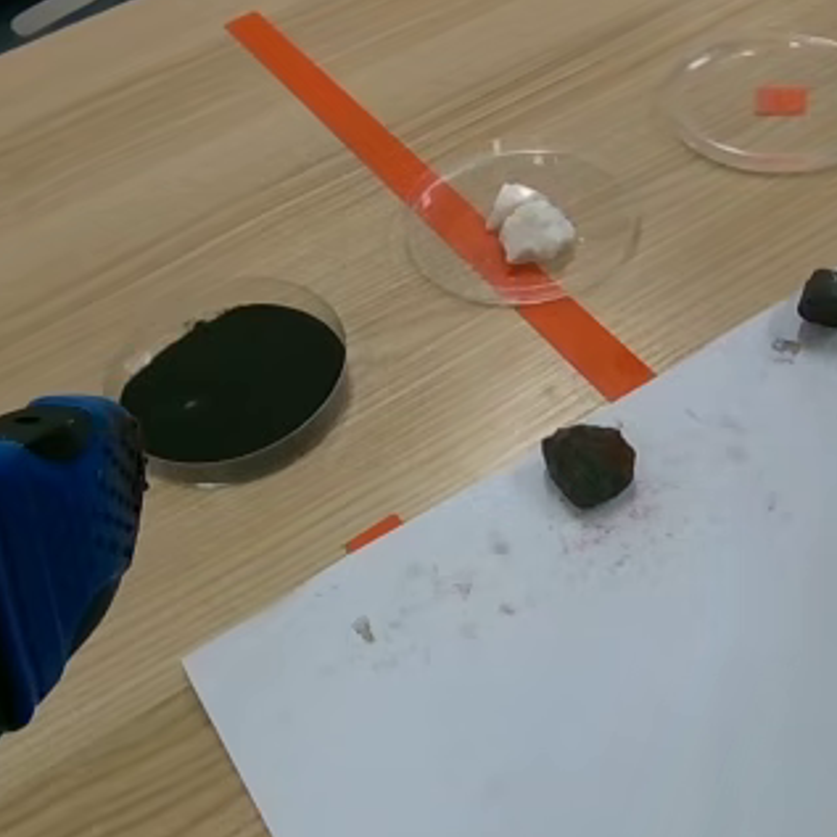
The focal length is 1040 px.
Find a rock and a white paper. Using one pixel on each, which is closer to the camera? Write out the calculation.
Rock: at (592, 460), depth ≈ 32.1 cm
White paper: at (650, 777), depth ≈ 27.3 cm
Depths: 27.3 < 32.1
Closer to the camera: white paper
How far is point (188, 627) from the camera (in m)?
0.318
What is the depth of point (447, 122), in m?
0.462
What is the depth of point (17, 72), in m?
0.534
